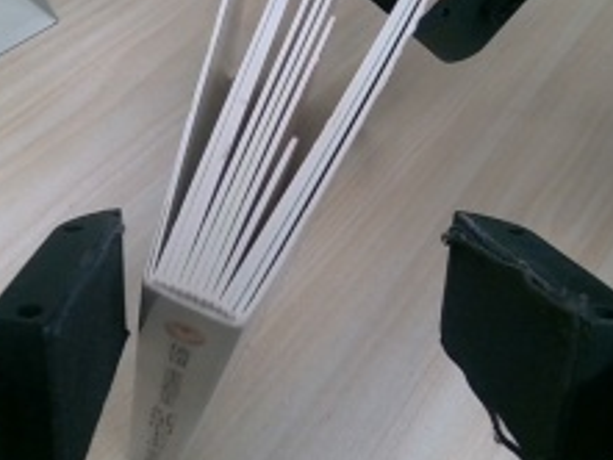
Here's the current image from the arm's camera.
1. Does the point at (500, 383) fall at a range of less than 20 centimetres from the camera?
yes
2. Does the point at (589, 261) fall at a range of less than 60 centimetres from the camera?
yes
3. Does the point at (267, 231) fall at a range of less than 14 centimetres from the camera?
yes
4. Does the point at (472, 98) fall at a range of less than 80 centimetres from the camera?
yes
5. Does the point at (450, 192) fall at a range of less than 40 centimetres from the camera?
yes
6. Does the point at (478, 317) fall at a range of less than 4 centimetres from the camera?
no
